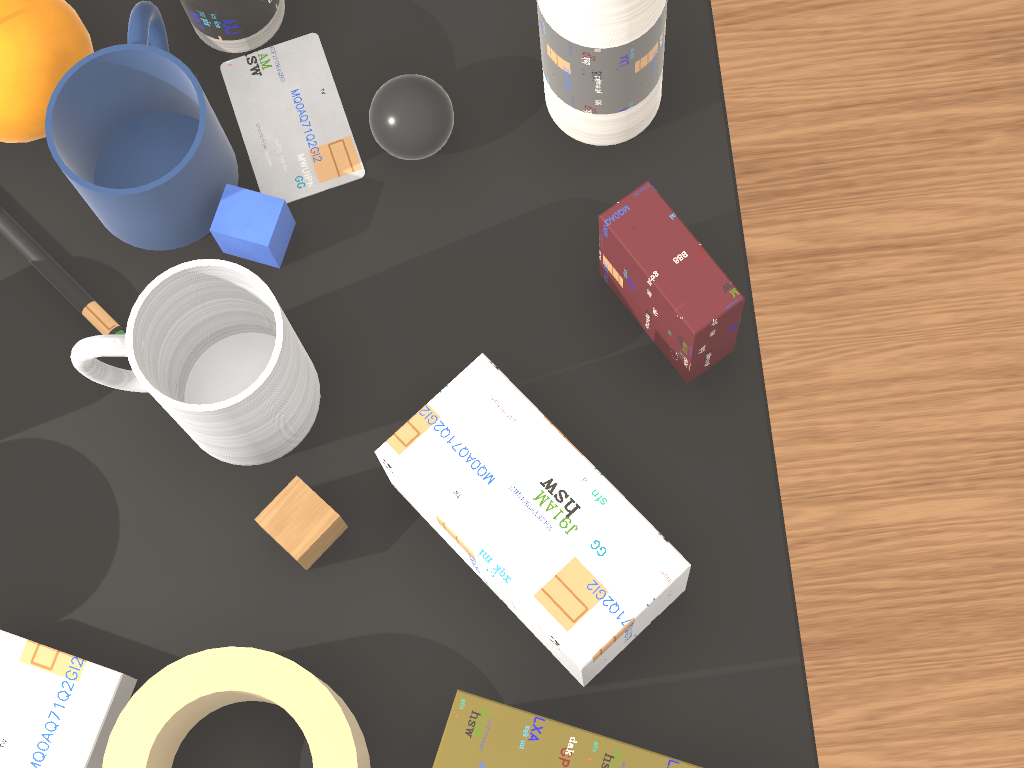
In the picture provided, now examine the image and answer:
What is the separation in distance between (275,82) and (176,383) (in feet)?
0.568

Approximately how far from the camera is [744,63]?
6.473ft

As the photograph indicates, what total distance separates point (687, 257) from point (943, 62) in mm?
1205

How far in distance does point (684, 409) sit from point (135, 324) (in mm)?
269

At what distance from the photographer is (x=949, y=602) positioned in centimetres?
181.6

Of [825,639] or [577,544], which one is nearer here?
[577,544]

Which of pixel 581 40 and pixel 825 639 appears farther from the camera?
pixel 825 639

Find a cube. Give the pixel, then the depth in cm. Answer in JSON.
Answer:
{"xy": [301, 522], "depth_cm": 88.6}

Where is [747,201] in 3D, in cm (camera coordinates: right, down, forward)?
(24.2, -18.8, 193.3)

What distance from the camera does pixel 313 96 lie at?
0.973m

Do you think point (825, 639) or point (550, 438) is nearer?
point (550, 438)

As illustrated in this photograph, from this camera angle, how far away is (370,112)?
3.076ft

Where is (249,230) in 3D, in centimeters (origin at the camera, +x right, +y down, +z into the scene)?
(-12.9, -7.5, 92.0)

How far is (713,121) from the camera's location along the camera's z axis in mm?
958

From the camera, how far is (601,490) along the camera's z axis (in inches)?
32.93

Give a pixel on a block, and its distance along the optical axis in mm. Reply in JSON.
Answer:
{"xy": [253, 225], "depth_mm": 921}

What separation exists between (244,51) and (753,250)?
101.5cm

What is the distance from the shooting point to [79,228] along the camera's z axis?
961 mm

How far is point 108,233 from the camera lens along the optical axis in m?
0.960
